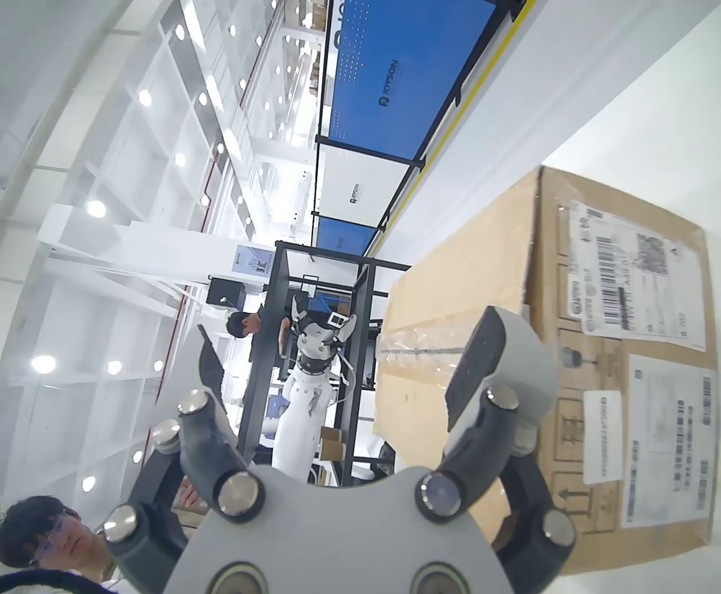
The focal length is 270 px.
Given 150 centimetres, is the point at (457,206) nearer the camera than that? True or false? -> False.
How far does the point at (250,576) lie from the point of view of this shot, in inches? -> Depth: 1.9 inches.
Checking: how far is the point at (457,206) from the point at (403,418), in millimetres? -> Looks like 1908 millimetres.
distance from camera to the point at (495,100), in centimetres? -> About 158.7 centimetres from the camera.
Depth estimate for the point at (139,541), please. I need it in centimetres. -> Depth: 5.5 centimetres.
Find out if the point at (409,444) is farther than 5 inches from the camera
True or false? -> True.
